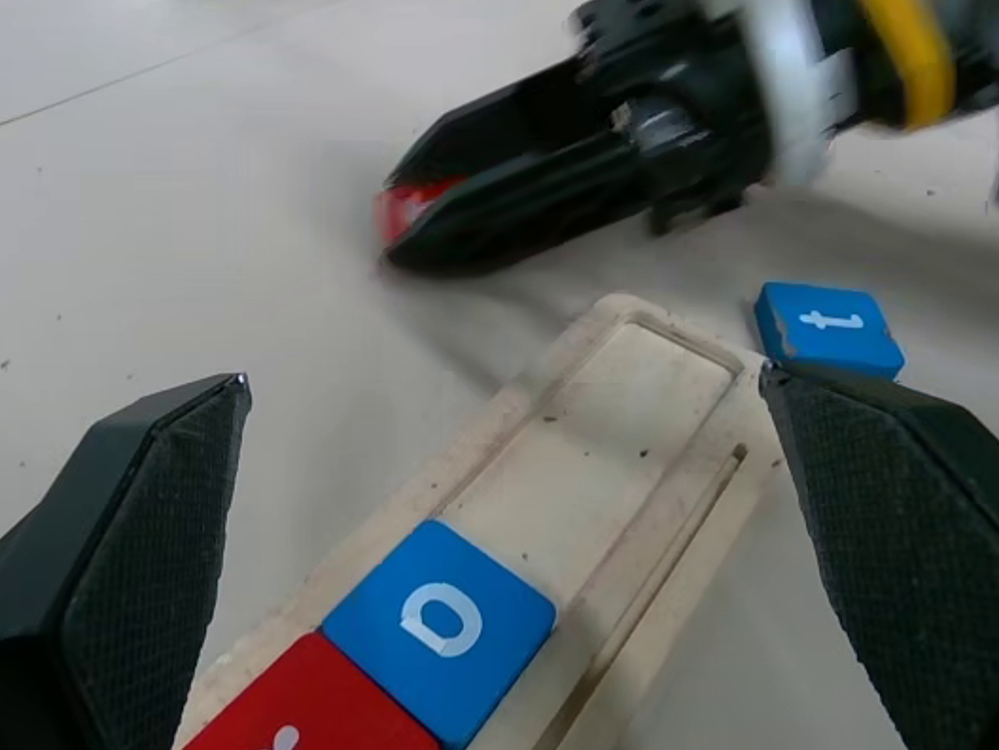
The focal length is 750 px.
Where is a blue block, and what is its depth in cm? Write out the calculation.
Location: (439, 625)
Endpoints: (381, 562), (507, 688)
Size in pixels = sqrt((507 - 381)^2 + (688 - 562)^2) = 178 px
Actual size ≈ 3.1 cm
Distance from the camera = focal length * actual size / size in pixels = 750 * 3.1 / 178 = 13.1 cm
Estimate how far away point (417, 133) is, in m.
0.274
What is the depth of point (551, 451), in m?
0.170
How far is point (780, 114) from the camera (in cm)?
17.0
